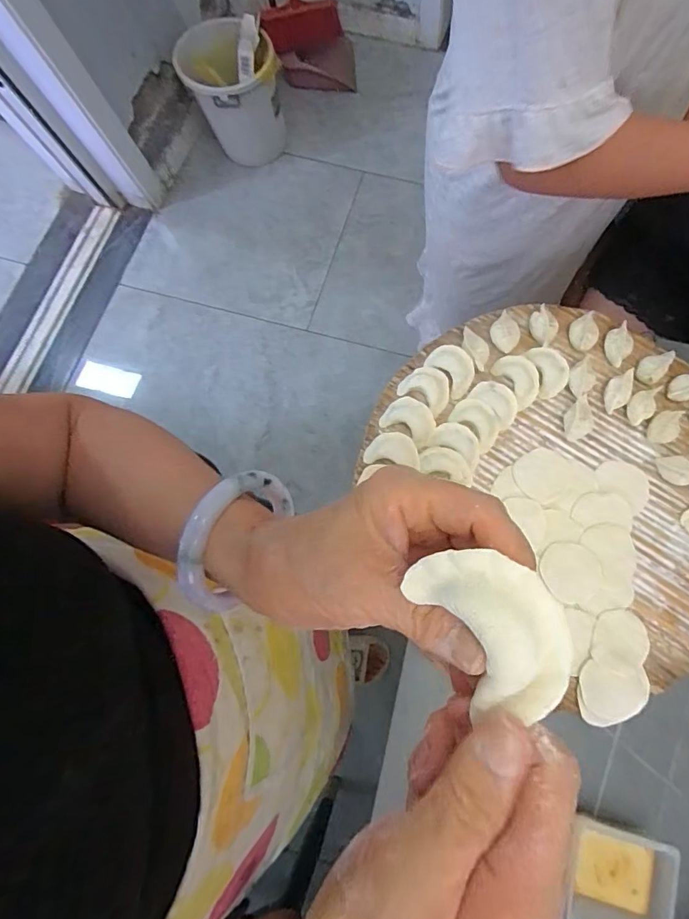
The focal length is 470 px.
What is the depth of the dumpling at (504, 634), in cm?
15.9
